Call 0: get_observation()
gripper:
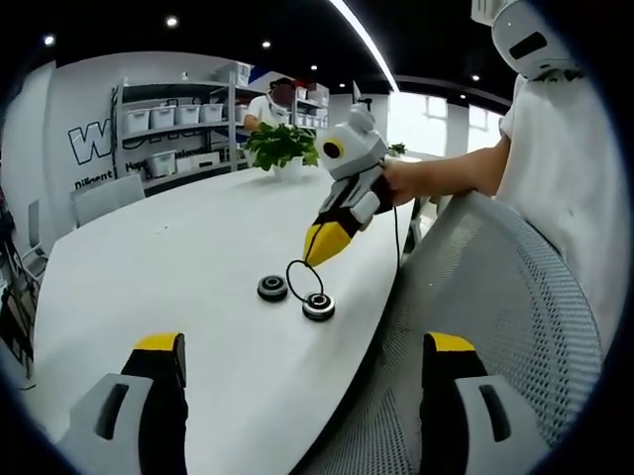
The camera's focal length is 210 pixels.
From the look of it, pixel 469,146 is 145.7 inches from the camera.
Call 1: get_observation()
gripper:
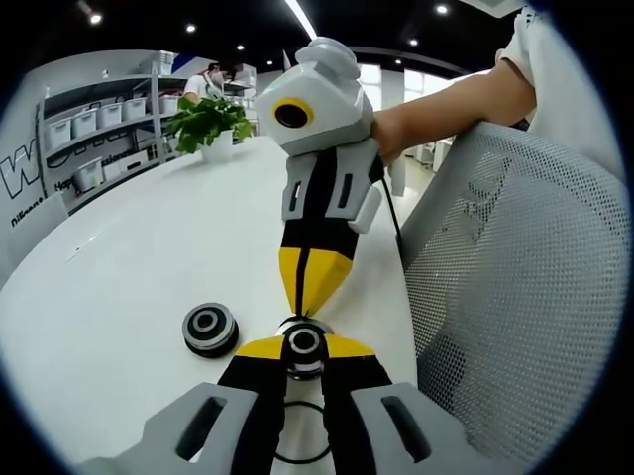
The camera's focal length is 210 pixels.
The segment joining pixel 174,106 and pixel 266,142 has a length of 71.3 inches.
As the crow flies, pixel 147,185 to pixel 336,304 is 31.7 inches.
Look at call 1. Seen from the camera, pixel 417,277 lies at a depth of 7.8 inches.
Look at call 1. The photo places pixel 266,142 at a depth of 48.9 inches.
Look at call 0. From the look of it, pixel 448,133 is 152.3 inches from the camera.
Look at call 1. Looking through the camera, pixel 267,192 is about 15.8 inches away.
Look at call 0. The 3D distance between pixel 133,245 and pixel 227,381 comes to 19.1 inches.
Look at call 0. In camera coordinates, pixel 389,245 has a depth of 17.2 inches.
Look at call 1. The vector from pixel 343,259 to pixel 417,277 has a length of 4.5 inches.
